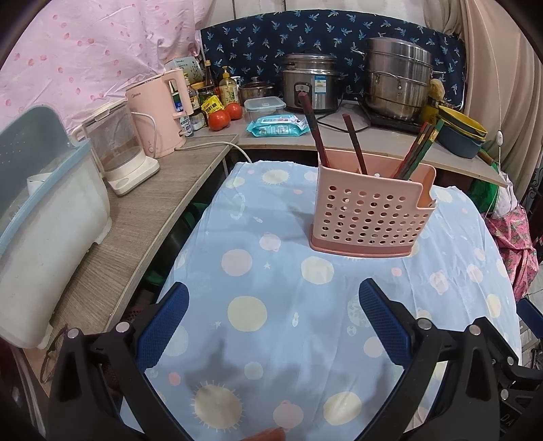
| the blue patterned tablecloth at [272, 288] depth (from camera) | 28.1cm |
| the steamer pot at [397, 78] depth from viewpoint | 49.4cm |
| range to the pink kettle at [160, 112] | 46.4cm |
| dist the blue patterned tablecloth at [272, 288] to the steamer pot at [397, 78] | 75.3cm |
| distance from camera to the rice cooker at [311, 83] | 66.5cm |
